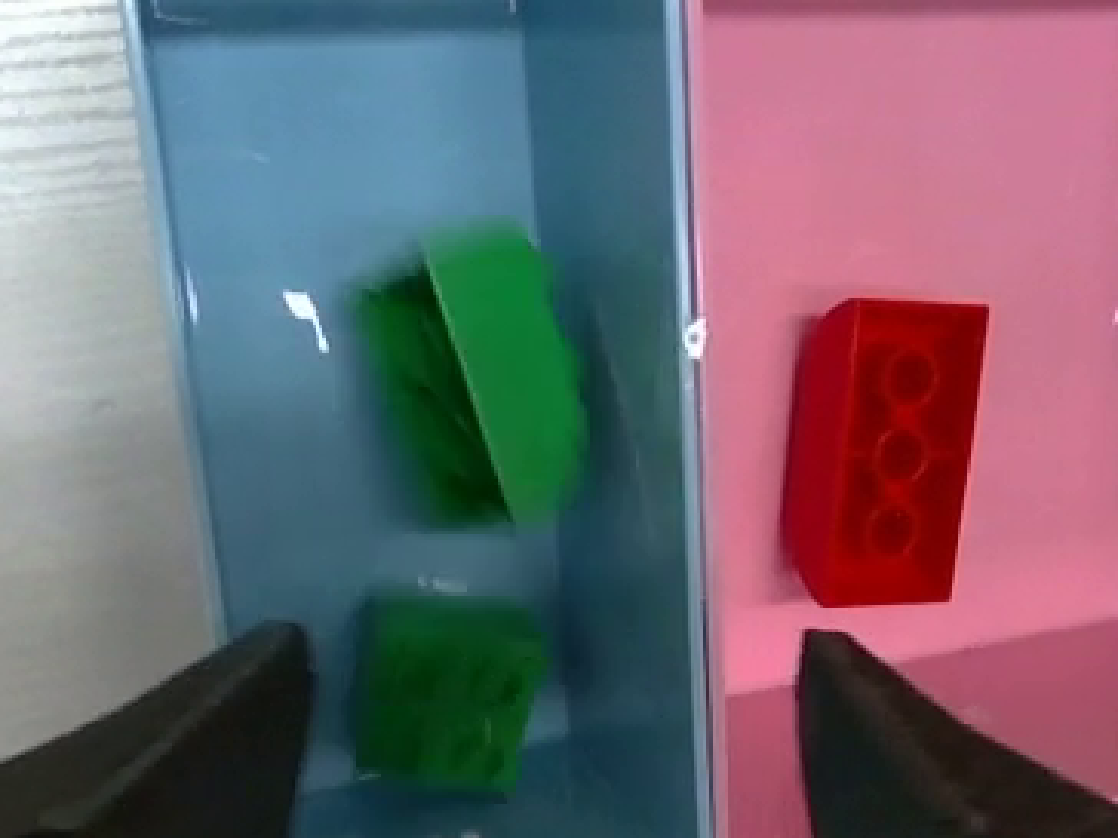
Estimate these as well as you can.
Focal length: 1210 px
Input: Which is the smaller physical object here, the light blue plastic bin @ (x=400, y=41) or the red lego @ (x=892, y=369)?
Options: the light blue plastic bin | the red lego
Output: the red lego
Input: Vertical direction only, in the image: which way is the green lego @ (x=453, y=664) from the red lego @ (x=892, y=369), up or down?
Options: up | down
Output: down
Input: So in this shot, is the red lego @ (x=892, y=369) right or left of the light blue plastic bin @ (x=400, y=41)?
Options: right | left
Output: right
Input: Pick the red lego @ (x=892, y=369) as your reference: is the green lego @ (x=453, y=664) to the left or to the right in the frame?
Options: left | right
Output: left
